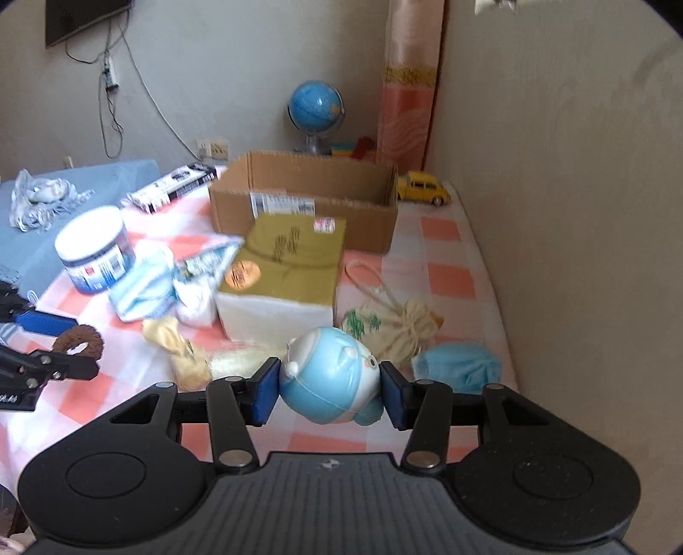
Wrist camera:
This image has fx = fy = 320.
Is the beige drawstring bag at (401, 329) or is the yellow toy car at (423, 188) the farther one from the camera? The yellow toy car is more distant.
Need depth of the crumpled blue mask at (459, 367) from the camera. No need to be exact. Approximately 0.23 metres.
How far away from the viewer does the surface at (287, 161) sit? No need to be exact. It's about 0.45 metres away.
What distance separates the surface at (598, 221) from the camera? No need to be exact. 0.17 metres, roughly.
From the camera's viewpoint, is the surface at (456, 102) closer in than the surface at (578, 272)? no
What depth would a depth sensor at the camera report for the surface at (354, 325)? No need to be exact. I'd say 0.27 metres.
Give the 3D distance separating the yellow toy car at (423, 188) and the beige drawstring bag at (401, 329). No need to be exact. I get 0.31 metres.
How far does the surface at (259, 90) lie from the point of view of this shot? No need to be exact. 1.13 metres, roughly.
